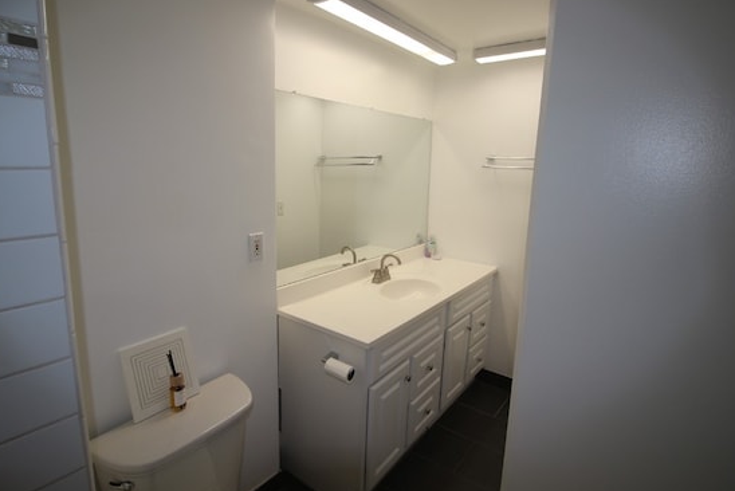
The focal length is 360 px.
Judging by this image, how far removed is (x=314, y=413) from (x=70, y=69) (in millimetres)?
1623

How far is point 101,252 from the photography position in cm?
110

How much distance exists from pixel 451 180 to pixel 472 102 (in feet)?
1.89

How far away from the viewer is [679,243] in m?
0.69

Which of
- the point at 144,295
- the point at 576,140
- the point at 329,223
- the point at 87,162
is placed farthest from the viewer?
the point at 329,223

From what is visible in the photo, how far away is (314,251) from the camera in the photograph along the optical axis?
2224 millimetres

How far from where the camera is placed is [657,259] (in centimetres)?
71

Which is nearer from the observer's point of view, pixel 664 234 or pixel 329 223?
pixel 664 234

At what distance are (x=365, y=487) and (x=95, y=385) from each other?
1203 millimetres

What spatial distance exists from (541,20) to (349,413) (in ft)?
7.14

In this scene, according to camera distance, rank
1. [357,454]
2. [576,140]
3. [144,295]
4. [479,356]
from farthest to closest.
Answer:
1. [479,356]
2. [357,454]
3. [144,295]
4. [576,140]

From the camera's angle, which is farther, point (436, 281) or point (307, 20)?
point (436, 281)

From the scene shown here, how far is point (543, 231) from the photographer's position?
81 centimetres

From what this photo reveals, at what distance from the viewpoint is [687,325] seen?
0.70 m

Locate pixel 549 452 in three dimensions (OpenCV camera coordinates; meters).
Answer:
(0.42, 0.48, 0.88)

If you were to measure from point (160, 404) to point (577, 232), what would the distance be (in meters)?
1.40

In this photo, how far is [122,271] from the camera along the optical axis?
115cm

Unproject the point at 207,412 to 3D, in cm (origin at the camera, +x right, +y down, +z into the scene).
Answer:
(-58, 59, 128)

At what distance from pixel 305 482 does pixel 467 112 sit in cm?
256

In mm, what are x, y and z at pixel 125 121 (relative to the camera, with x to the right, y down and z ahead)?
(-774, -396, 1093)

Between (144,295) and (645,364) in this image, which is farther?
(144,295)

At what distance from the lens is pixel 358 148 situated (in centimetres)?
241

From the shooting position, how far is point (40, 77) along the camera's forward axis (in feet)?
2.06
